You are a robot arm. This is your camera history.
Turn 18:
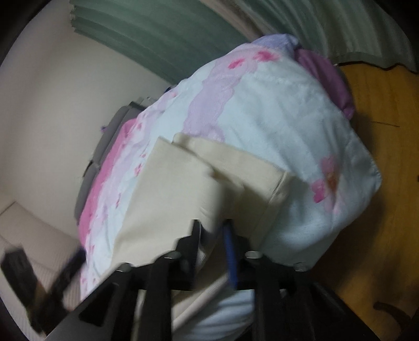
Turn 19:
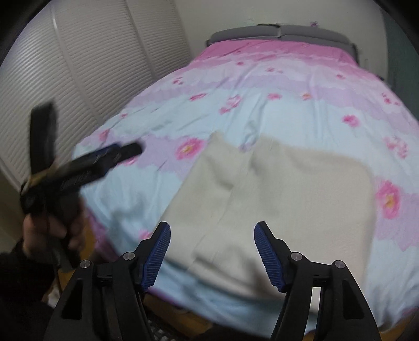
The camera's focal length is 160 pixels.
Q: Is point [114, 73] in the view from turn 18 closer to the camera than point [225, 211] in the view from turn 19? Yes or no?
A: no
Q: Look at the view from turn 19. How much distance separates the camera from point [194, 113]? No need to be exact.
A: approximately 19 inches
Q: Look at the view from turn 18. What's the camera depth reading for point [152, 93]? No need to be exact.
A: approximately 81 inches
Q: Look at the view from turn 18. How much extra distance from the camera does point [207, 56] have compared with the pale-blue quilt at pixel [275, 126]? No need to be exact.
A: approximately 41 inches
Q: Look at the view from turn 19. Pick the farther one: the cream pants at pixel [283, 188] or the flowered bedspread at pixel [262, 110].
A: the flowered bedspread
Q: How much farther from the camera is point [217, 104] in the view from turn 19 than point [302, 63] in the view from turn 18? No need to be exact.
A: 9 inches
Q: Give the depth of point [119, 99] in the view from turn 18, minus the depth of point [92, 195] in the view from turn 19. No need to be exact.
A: 57 inches
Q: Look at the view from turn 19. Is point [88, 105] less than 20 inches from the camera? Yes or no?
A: no
